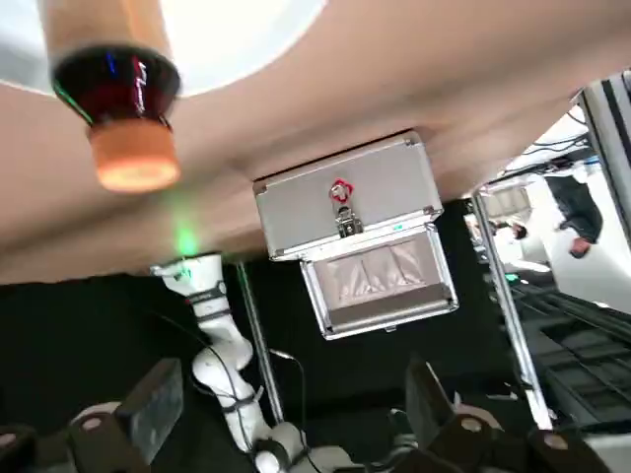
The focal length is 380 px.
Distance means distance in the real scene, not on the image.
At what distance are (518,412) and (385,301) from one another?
132.4 centimetres

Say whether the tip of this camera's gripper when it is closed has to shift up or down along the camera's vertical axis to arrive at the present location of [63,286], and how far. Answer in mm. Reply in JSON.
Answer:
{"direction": "down", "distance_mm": 65}

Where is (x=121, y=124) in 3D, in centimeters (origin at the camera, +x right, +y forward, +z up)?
(-6.8, 13.3, 4.1)

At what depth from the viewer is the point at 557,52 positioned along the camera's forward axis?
395mm

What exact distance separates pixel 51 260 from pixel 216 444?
0.833 meters

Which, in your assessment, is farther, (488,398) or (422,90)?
(488,398)

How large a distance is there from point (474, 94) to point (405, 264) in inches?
13.10

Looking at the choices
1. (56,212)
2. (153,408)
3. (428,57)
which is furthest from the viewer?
(56,212)

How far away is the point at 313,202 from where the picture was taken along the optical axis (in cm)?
53.5

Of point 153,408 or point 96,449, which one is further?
point 153,408

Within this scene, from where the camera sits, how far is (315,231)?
0.533 metres

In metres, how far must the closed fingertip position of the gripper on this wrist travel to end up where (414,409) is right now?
0.051

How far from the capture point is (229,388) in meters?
1.163

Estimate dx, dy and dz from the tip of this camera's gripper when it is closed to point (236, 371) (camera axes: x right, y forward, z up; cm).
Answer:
(-24.5, 103.6, -35.6)

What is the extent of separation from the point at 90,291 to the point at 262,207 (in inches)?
29.96

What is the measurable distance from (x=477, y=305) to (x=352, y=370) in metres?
0.645

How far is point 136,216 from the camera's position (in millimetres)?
577

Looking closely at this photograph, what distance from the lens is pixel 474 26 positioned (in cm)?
30.0

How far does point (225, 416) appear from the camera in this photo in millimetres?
1206

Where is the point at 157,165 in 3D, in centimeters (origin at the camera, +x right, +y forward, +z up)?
(-6.0, 14.2, 2.9)

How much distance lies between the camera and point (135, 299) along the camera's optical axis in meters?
1.154

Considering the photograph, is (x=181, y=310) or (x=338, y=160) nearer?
(x=338, y=160)

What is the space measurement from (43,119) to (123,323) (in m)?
0.957

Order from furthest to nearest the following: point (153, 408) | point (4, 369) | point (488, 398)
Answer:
1. point (488, 398)
2. point (4, 369)
3. point (153, 408)

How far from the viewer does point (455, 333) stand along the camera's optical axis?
5.641 feet

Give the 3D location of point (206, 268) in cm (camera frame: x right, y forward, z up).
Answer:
(-35.1, 121.4, -8.4)

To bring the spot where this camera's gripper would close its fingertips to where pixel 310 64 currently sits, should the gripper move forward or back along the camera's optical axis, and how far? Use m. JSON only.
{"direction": "forward", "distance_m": 0.136}
